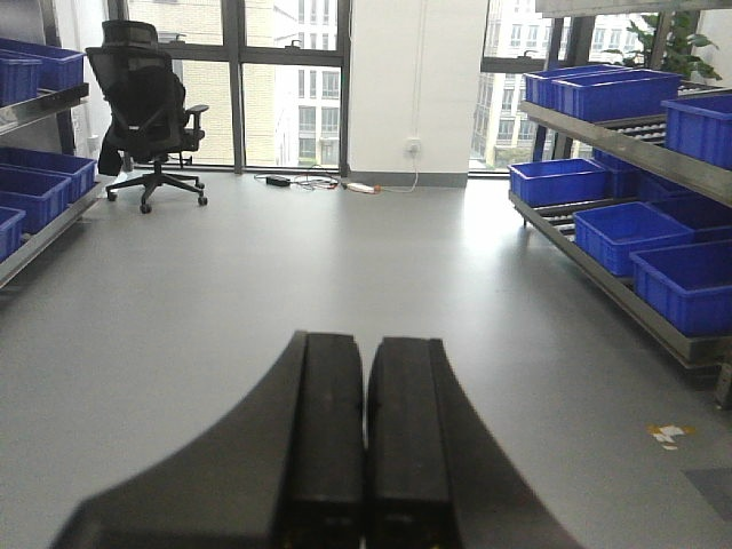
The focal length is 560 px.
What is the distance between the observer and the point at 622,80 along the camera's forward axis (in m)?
2.62

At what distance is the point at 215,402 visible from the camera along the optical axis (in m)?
1.69

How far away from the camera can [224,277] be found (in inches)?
99.24

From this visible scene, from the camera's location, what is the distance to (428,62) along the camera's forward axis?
387.3 cm

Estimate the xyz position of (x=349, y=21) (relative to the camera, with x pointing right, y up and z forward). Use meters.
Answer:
(-0.031, 1.550, 3.870)

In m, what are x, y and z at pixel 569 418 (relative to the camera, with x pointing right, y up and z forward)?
(0.629, -0.494, 1.675)

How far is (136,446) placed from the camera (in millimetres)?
1495

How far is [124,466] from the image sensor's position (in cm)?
142.9

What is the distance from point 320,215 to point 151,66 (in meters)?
1.26

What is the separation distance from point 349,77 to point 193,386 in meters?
2.78

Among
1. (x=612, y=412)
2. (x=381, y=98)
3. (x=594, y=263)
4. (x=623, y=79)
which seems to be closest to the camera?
(x=612, y=412)

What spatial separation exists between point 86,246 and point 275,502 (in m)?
3.04

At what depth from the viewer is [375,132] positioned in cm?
403.5

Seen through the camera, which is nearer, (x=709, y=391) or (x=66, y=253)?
(x=709, y=391)

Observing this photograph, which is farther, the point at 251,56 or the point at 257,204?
the point at 251,56

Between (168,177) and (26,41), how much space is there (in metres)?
1.07

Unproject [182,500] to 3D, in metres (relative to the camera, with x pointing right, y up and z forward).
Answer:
(-0.019, -0.028, 0.064)

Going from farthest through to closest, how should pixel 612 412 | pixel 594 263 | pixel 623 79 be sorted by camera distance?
pixel 623 79, pixel 594 263, pixel 612 412

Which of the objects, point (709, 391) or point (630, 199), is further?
point (630, 199)

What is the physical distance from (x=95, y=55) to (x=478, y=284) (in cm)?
240.2

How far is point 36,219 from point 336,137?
91.70 inches

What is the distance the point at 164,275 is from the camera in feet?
8.29

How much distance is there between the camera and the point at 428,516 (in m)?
0.07
